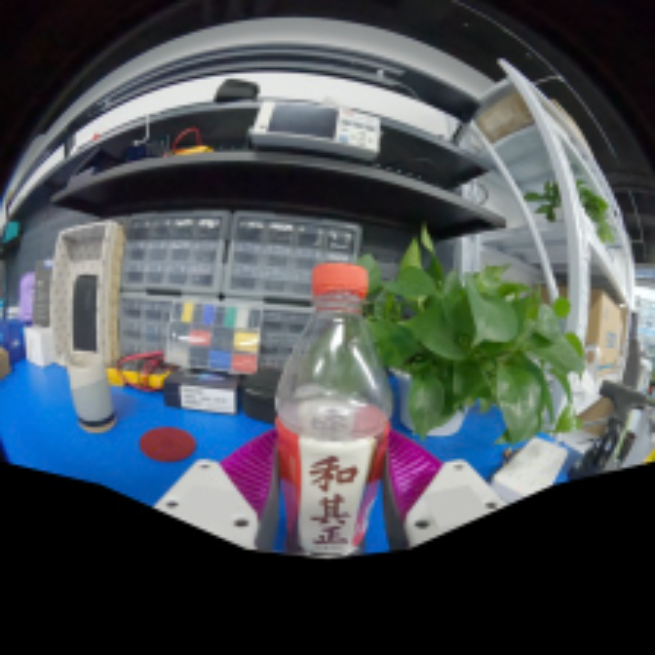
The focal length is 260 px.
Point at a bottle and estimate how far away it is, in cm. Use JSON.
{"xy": [331, 399], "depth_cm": 9.4}
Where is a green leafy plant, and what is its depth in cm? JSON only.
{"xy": [466, 340], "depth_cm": 25.2}
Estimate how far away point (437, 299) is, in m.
0.275
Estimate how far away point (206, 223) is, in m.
0.473
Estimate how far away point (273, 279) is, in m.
0.517
